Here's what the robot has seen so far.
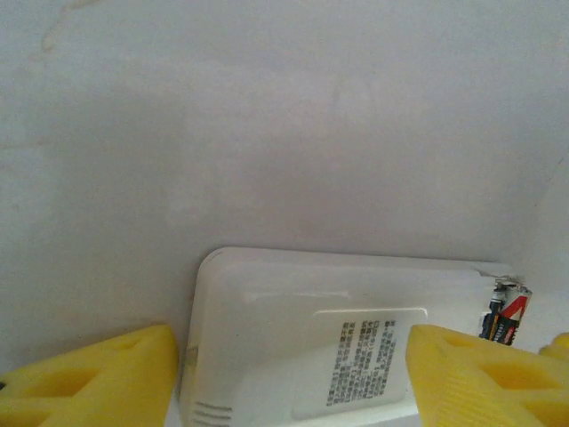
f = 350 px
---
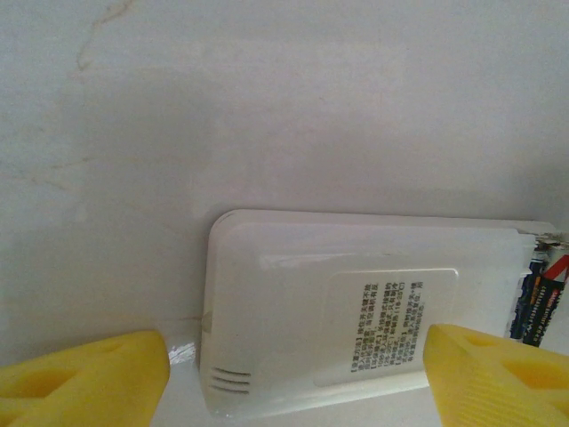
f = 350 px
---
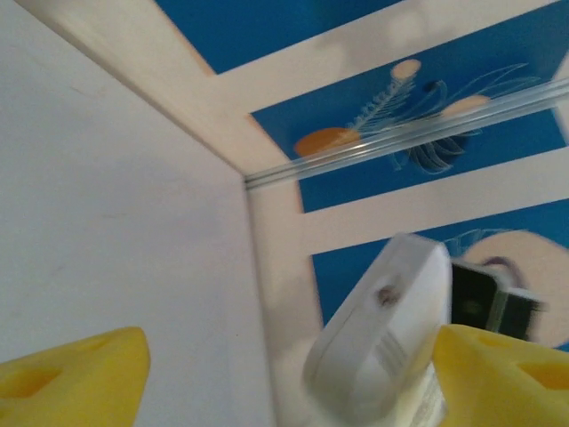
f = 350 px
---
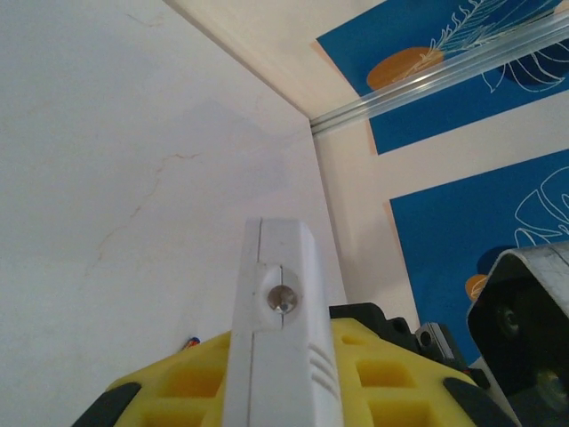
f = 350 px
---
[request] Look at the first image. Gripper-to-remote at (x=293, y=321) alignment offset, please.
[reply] 0.0 in right, then 0.4 in up
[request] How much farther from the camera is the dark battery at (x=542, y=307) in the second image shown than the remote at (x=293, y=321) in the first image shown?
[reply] 1.1 in
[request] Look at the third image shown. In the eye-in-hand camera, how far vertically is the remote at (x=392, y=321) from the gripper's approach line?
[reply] 0.6 in up
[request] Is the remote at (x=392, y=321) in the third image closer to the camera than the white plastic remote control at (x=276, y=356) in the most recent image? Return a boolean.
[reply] false
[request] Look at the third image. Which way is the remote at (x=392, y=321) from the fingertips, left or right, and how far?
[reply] 0.9 in right
